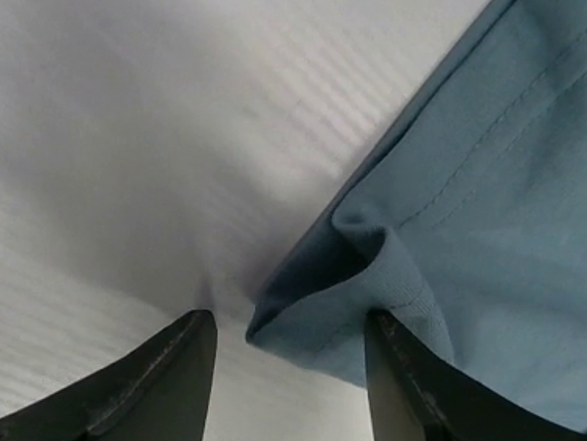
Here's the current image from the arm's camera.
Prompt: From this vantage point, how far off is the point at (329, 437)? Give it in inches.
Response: 7.1 inches or so.

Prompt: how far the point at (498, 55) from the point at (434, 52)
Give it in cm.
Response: 1.6 centimetres or so.

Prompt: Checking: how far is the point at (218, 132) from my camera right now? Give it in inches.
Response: 5.1 inches from the camera.

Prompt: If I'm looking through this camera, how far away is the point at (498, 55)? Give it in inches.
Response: Roughly 5.5 inches.

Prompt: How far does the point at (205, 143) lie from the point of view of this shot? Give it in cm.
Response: About 13.1 centimetres from the camera.

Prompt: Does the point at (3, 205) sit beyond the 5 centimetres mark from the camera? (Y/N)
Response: Y.

